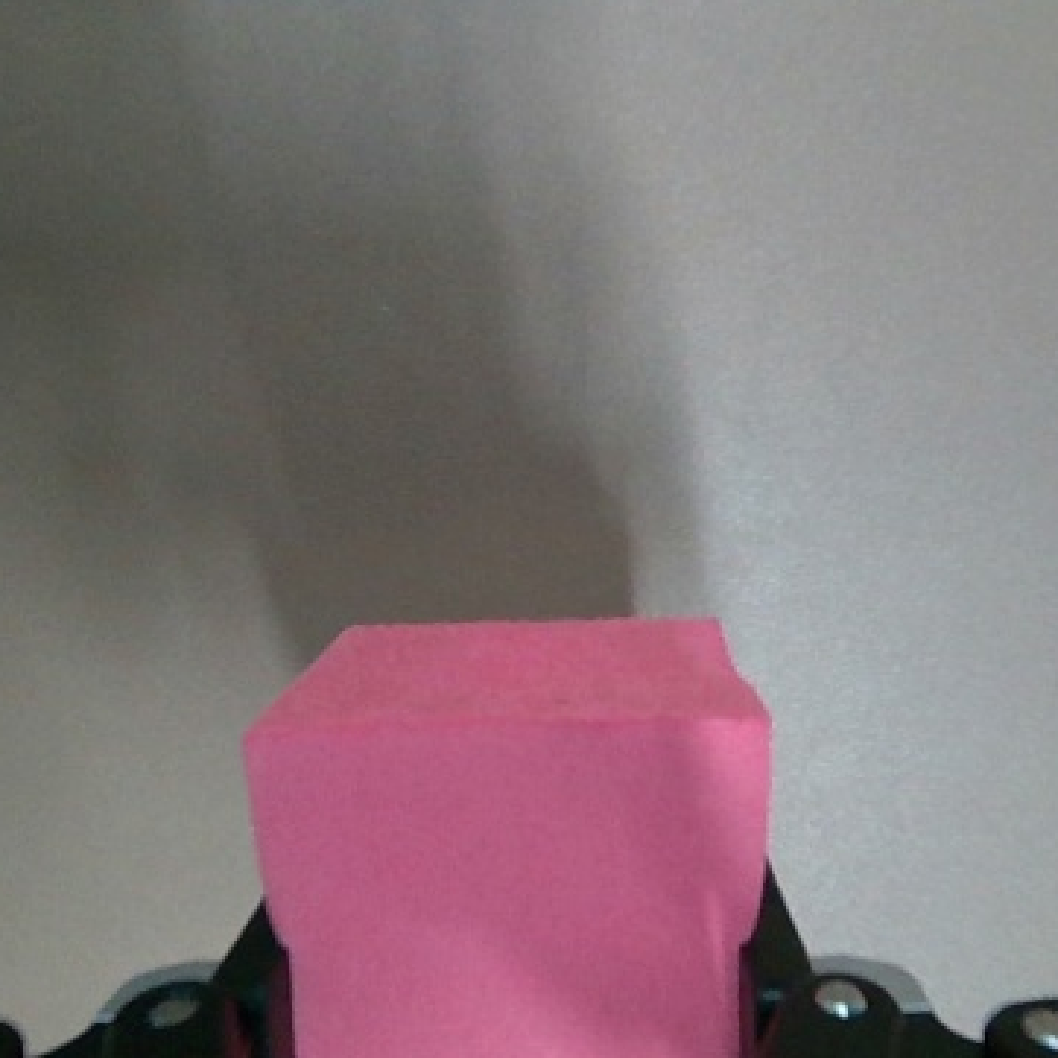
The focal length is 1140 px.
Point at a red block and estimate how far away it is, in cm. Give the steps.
Pixel: (512, 816)
Edge pixels: (267, 897), (758, 897)
Apparent size = 758 - 267 = 491 px
Actual size: about 5.3 cm
Distance from the camera = focal length * actual size / apparent size = 1140 * 5.3 / 491 = 12.3 cm
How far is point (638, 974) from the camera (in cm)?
12.2
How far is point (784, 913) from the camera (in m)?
0.136
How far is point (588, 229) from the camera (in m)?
0.226
